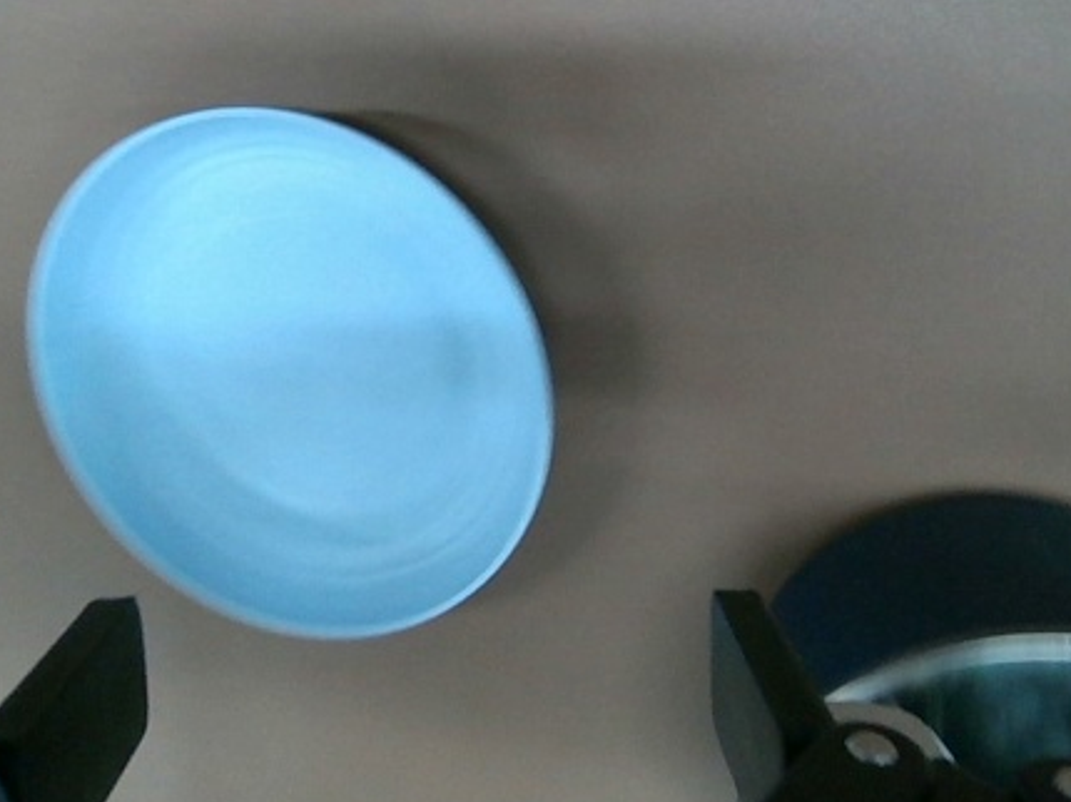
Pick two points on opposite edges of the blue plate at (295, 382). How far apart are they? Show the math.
True size ~ 19.8 cm
Edge pixels: (89, 169), (492, 573)
Size in the image = sqrt((492 - 89)**2 + (573 - 169)**2) = 571 px
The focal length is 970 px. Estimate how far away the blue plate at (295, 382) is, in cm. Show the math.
Distance from the camera = focal length * true size / size in the image = 970 * 19.8 / 571 = 33.6 cm
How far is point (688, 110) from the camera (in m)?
0.304
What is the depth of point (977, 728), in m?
0.248
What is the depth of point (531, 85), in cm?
31.5
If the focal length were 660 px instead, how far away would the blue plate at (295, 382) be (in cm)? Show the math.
Distance from the camera = focal length * true size / size in the image = 660 * 19.8 / 571 = 22.9 cm
